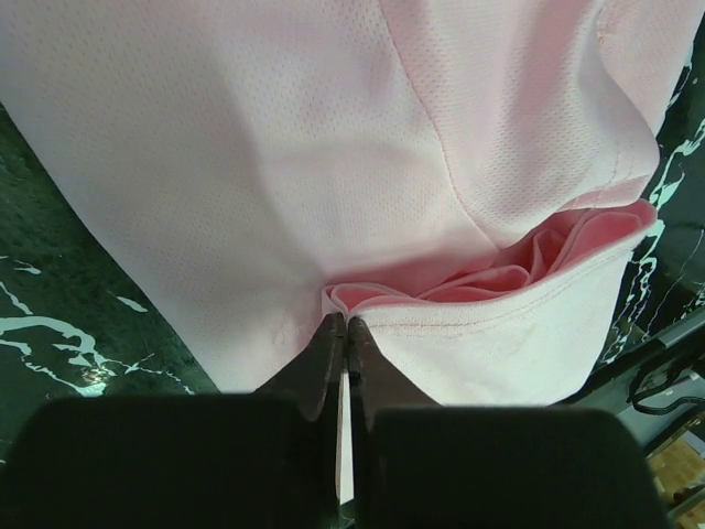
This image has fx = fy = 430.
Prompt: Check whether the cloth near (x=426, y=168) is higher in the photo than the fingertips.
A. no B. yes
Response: B. yes

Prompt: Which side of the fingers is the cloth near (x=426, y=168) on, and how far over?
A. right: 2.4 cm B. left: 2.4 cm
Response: A. right: 2.4 cm

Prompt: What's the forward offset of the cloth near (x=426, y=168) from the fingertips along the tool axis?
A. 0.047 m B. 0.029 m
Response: B. 0.029 m

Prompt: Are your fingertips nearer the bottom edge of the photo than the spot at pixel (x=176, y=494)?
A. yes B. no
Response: B. no

